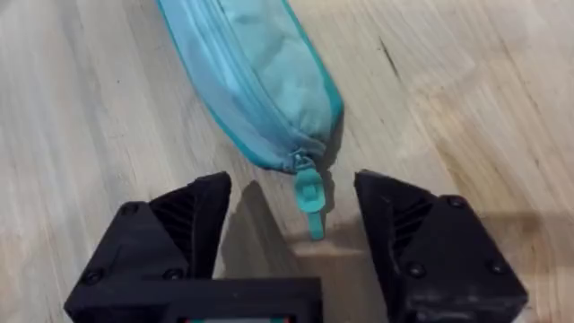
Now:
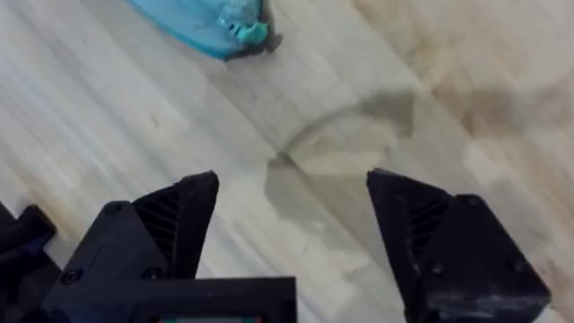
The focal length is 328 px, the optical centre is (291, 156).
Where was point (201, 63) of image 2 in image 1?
[236, 158]
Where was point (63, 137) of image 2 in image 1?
[40, 171]
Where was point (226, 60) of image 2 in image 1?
[268, 168]
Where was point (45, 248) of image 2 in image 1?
out of view
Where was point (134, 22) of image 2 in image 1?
[182, 83]
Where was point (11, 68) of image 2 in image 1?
[28, 74]
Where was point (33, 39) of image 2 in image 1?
[67, 55]
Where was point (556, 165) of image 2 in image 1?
out of view
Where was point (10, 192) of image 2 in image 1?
out of view
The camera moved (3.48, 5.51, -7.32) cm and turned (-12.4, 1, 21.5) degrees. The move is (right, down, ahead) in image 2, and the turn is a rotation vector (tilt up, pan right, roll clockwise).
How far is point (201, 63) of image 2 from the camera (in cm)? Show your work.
Same point in image 1: (236, 158)
Lens distortion: small
With the camera's turn undone = (236, 158) rotated by (12.4, -1, -21.5) degrees = (221, 109)
Disparity in y = 109 - 63 = 46 px
Pixels from centre = 109 - 156 = -47 px
Depth = (focal length * move down - pixels from centre * move ahead) / disparity = (328 * 5.51 - (-47) * (-7.32)) / 46 = (1807.28 - 344.04) / 46 = 1463.24 / 46 = 31.8 cm
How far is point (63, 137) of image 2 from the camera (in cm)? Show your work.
Same point in image 1: (40, 171)
Lens distortion: small
With the camera's turn undone = (40, 171) rotated by (12.4, -1, -21.5) degrees = (45, 193)
Disparity in y = 193 - 137 = 56 px
Pixels from centre = 193 - 156 = 37 px
Depth = (focal length * move down - pixels from centre * move ahead) / disparity = (328 * 5.51 - 37 * (-7.32)) / 56 = (1807.28 - (-270.84)) / 56 = 2078.12 / 56 = 37.1 cm
